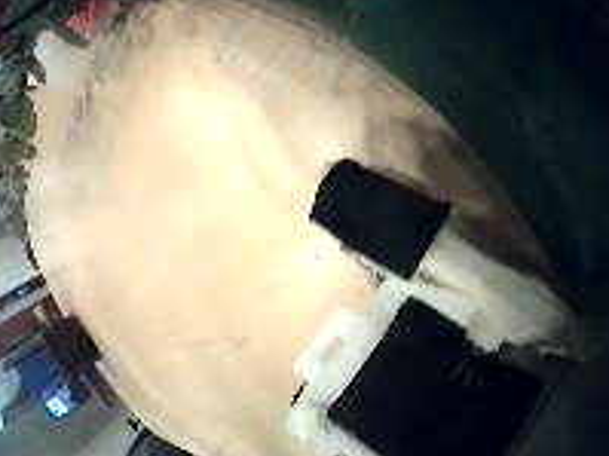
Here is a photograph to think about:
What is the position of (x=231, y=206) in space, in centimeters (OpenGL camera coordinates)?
(-2.7, 0.8, -8.3)

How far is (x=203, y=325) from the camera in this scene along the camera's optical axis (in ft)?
0.372

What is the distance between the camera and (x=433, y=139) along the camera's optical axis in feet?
0.177

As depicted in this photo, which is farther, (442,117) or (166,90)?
(166,90)

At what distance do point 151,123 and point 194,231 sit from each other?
54mm

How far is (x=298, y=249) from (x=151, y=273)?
10.1 centimetres

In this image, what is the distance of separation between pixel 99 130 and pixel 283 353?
0.167m

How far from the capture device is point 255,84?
6.7 centimetres

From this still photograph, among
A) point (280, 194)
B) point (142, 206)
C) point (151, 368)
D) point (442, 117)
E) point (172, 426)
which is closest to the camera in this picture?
point (442, 117)

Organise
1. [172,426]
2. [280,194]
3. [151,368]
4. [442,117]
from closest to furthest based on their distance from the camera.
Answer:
[442,117] → [280,194] → [151,368] → [172,426]

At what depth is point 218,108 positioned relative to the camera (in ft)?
0.241

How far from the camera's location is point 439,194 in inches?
2.25

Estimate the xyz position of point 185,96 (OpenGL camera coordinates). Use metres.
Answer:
(-0.045, 0.053, -0.077)

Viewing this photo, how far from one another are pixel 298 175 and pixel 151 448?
2.469m

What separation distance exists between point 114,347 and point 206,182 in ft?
1.060

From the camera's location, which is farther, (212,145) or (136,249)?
(136,249)

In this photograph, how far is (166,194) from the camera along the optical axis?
0.094 meters

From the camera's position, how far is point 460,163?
0.174 ft

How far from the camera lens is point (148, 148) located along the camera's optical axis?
9.1 cm

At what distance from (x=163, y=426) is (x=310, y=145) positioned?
1.881 ft

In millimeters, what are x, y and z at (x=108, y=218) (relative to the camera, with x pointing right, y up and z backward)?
(-131, 10, -123)

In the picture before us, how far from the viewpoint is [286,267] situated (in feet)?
0.267

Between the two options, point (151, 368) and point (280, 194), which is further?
point (151, 368)
